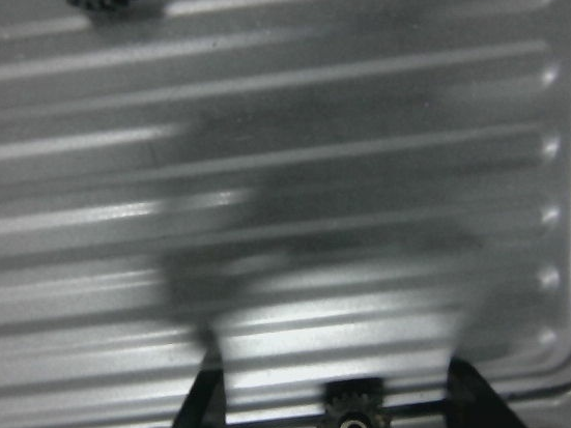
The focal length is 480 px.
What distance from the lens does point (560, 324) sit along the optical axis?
0.456 feet

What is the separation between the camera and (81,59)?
124 millimetres

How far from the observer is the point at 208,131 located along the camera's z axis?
0.127 meters

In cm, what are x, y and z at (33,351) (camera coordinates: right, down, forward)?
(-7.5, 4.1, 14.6)

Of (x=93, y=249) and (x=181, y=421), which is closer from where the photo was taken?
(x=181, y=421)

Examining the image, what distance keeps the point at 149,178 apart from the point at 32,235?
0.038m

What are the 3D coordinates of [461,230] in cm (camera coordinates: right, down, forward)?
(4.9, 0.5, 13.2)

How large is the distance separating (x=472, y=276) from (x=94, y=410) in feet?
0.399

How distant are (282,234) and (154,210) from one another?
1.41 inches

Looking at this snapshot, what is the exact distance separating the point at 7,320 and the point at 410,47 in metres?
0.137

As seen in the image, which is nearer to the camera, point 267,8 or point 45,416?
point 267,8

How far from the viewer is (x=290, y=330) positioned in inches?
5.58

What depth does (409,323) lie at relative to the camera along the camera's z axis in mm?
140

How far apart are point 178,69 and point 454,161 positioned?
7.6cm

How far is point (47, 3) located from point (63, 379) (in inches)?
4.20

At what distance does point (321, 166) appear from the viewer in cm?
12.9

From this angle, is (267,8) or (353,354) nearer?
(267,8)

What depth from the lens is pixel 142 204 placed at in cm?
13.3

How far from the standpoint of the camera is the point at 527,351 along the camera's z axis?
0.141m

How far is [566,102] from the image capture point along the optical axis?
12.2 cm

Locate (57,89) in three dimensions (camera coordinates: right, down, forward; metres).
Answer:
(-0.059, -0.032, 0.126)
